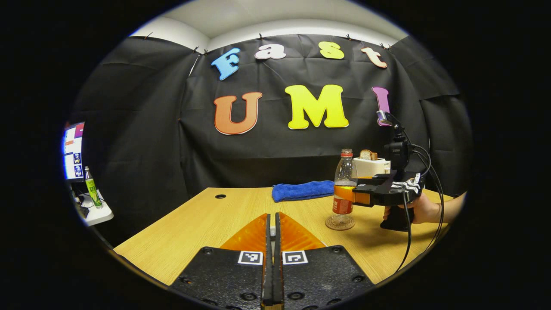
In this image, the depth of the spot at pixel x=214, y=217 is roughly 36 centimetres.
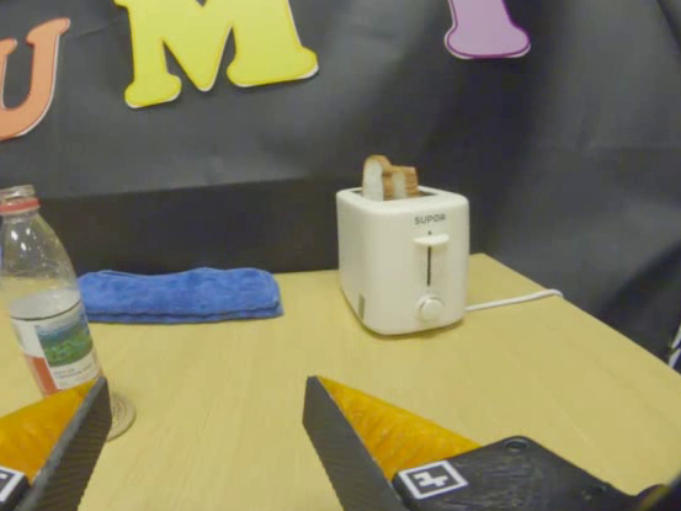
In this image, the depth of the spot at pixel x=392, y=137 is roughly 67 centimetres.
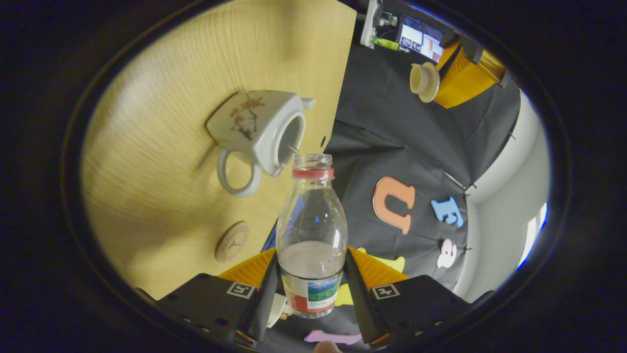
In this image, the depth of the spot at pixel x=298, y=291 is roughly 11 centimetres.
